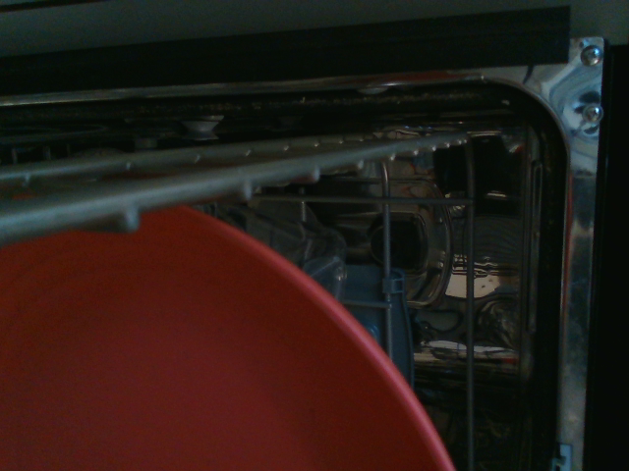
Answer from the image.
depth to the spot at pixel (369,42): 32.2 centimeters
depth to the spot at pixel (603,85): 29.2 centimeters
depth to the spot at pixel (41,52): 41.1 centimeters
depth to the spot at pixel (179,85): 36.6 centimeters
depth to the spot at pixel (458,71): 30.6 centimeters
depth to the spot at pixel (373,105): 34.8 centimeters
